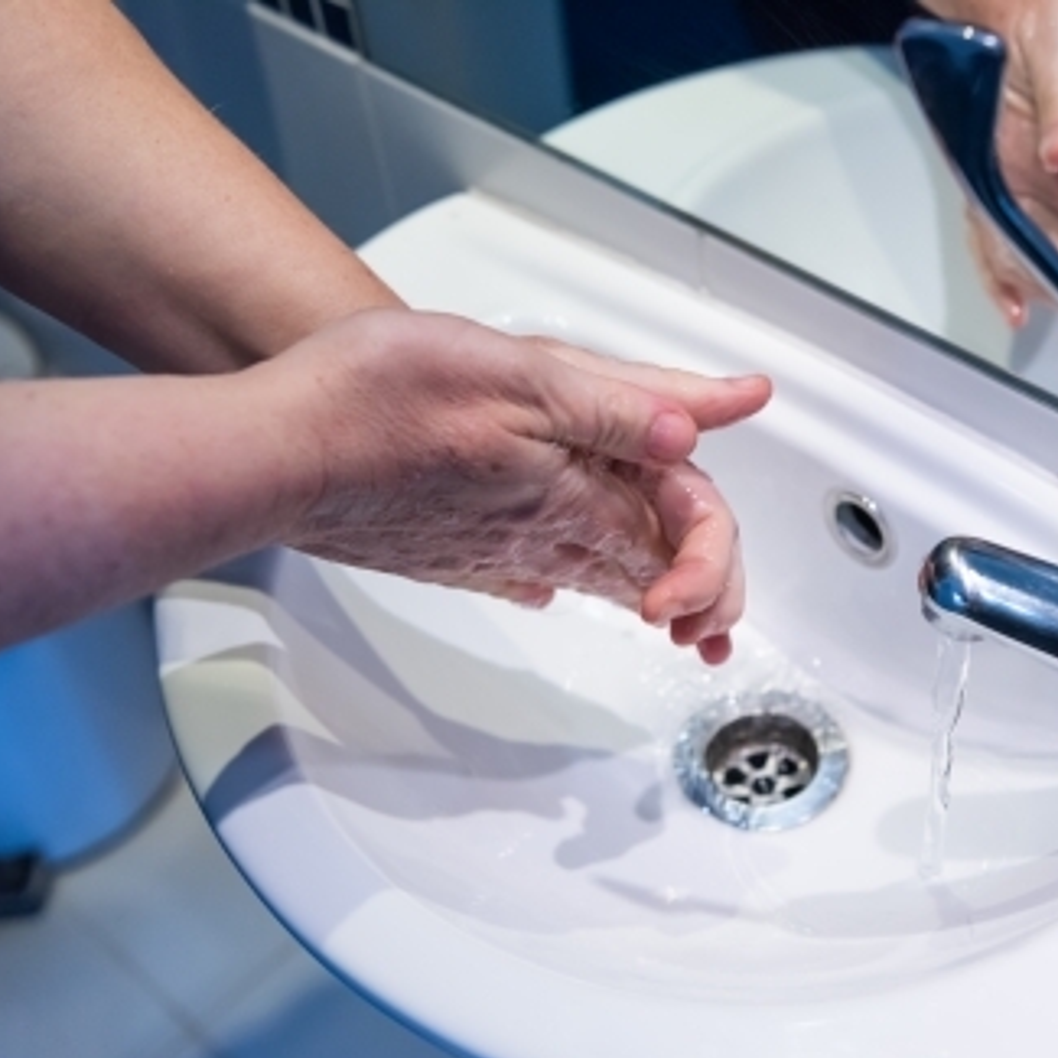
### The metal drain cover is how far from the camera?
33.8 inches

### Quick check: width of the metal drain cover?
2.5 inches

